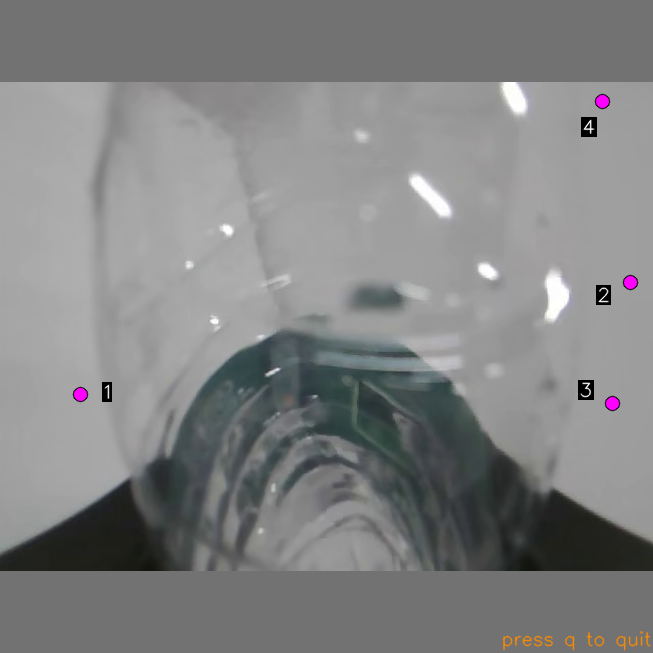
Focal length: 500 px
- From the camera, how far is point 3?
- 317 mm
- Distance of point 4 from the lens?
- 322 mm
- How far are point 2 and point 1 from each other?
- 375 mm
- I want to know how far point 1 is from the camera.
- 357 mm
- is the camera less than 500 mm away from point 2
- yes
